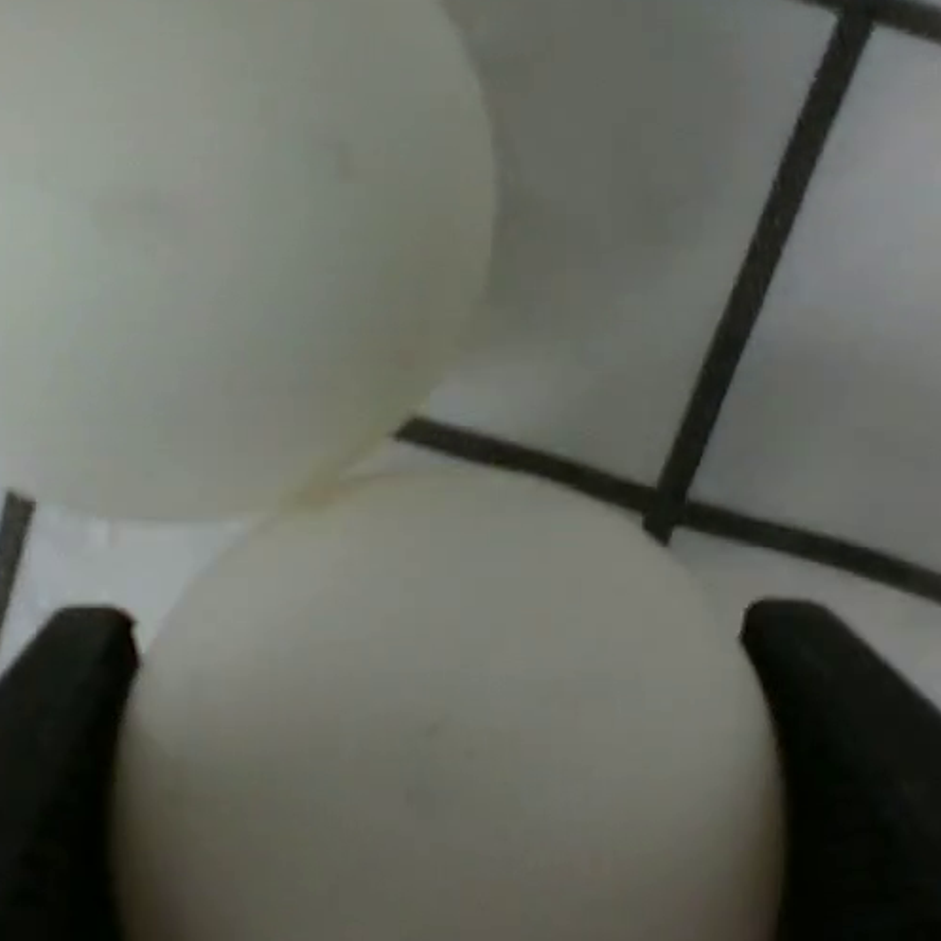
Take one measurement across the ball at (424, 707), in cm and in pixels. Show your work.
Actual span ≈ 3.6 cm
Edge pixels: (129, 707), (763, 707)
Apparent span = 763 − 129 = 634 px
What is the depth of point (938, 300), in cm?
12.5
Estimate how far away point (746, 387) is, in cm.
12.7
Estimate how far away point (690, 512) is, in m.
0.130
